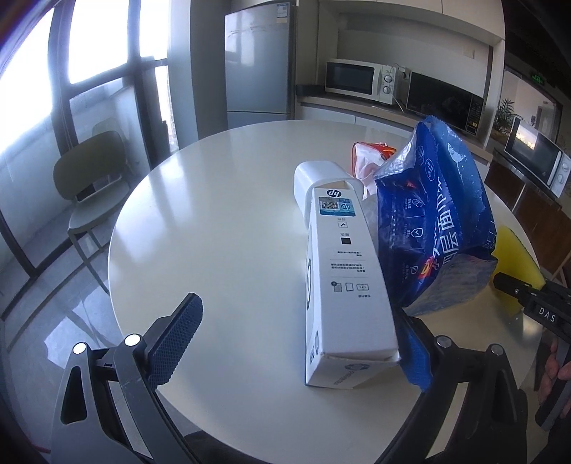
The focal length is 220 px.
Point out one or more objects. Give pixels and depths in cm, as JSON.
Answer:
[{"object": "box", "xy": [343, 271], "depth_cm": 9.6}, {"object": "blue bag", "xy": [435, 214], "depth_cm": 10.7}]

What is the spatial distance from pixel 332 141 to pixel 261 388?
1.608ft

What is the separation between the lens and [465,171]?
9.5 centimetres

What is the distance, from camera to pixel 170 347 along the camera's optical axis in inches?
2.75

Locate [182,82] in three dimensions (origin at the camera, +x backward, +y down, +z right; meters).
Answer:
(-1.209, -1.157, -0.795)

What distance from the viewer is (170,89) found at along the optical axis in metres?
1.32

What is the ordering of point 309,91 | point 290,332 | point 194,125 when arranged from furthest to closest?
point 194,125, point 309,91, point 290,332

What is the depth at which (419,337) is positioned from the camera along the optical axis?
6.7cm

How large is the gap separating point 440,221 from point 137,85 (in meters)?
2.06

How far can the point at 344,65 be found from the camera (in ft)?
3.26

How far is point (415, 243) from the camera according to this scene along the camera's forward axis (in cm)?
11.6

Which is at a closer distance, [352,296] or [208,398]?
[352,296]

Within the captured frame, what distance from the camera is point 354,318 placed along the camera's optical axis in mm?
78

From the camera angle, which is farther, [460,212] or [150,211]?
[150,211]

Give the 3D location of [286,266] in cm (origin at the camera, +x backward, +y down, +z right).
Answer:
(-19.4, 2.7, -0.1)

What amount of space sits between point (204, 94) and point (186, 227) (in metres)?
1.53

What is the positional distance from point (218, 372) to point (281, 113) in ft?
4.46

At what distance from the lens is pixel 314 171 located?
0.21 metres
